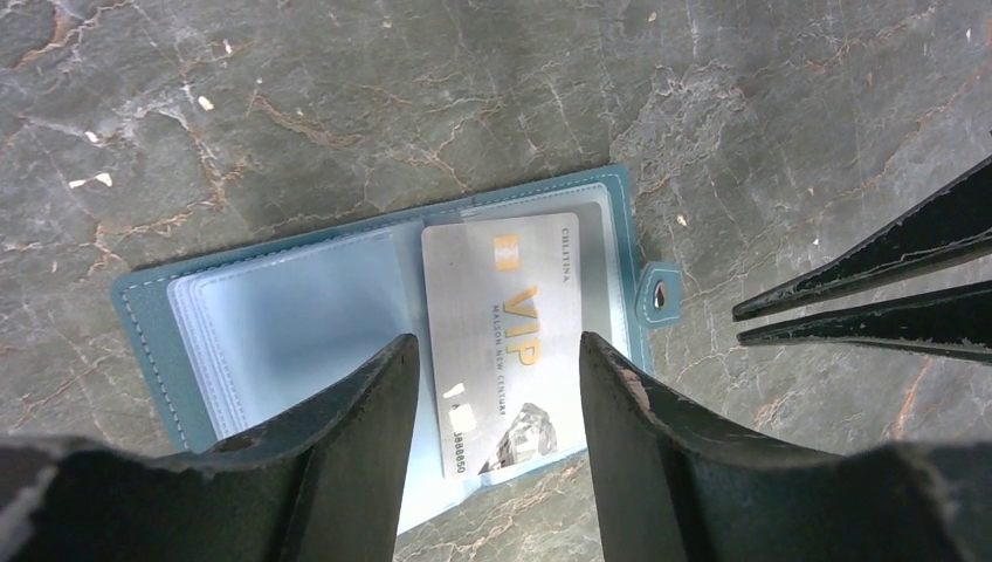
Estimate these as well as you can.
1. Q: how far are the fingertips from the open holder at 140,314? Use cm.
Approx. 9.8 cm
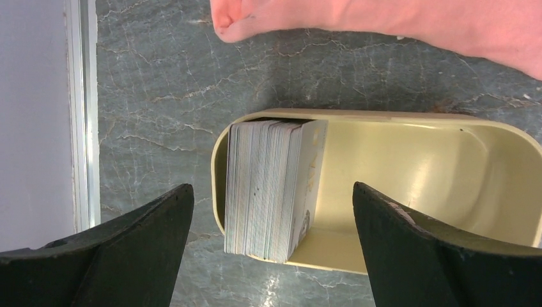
2. Q: how far are the fingertips from the metal rail at 80,115? Use cm.
Approx. 23.1 cm
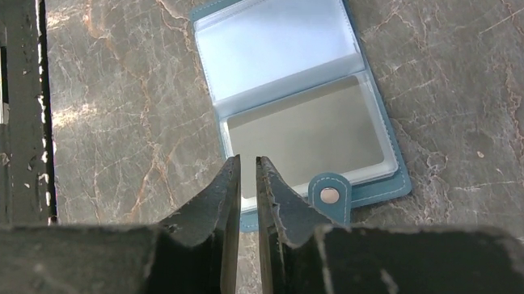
3. Q: how far are the fingertips from the card holder at 290,82? Use cm.
Approx. 8.1 cm
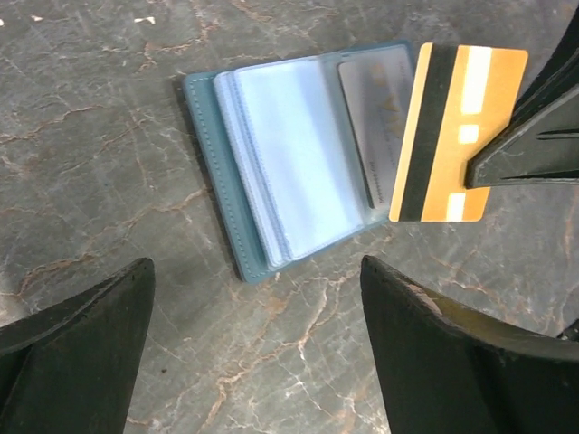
4. Q: how far are the fingertips from the pale card at 376,117? Use cm.
Approx. 12.9 cm
